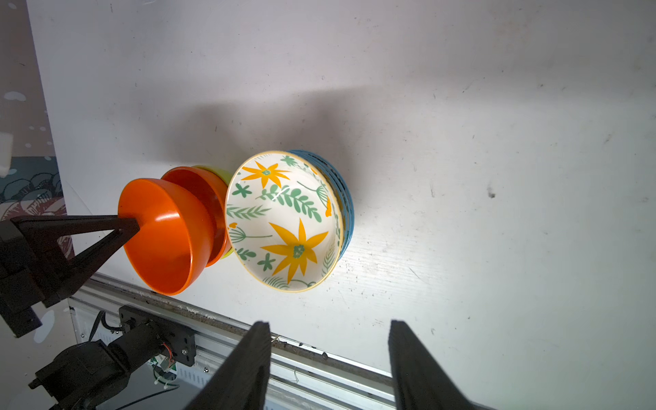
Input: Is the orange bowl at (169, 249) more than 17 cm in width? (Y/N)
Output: N.
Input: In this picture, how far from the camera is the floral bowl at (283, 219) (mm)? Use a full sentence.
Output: From the lens, the floral bowl at (283, 219) is about 258 mm away.
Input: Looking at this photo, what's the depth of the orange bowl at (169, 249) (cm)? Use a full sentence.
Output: Looking through the camera, the orange bowl at (169, 249) is about 26.7 cm away.
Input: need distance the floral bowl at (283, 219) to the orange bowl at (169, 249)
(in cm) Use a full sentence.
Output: The actual distance between the floral bowl at (283, 219) and the orange bowl at (169, 249) is close to 13.9 cm.
